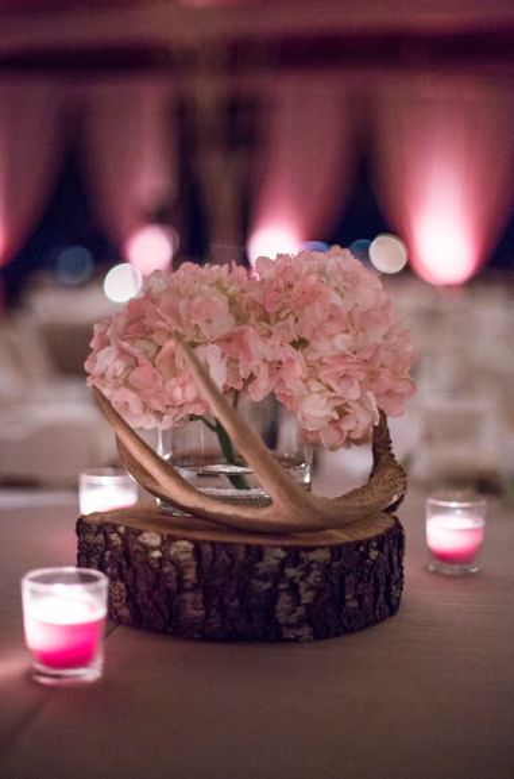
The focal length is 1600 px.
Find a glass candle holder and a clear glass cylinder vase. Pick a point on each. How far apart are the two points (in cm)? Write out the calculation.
Glass candle holder: at (65, 623), depth ~ 108.2 cm
Clear glass cylinder vase: at (227, 462), depth ~ 129.3 cm
Gap across the image ~ 14.5 cm
Depth gap = 129.3 - 108.2 = 21.1 cm
Straight-line distance = sqrt(gap across the image**2 + depth gap**2) = sqrt(14.5**2 + 21.1**2) = 25.6 cm
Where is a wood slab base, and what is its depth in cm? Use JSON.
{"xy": [242, 575], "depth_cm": 118.4}
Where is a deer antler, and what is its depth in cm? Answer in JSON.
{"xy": [263, 466], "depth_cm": 116.2}
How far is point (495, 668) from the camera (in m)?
1.14
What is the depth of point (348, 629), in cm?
121.0
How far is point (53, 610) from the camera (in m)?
1.10
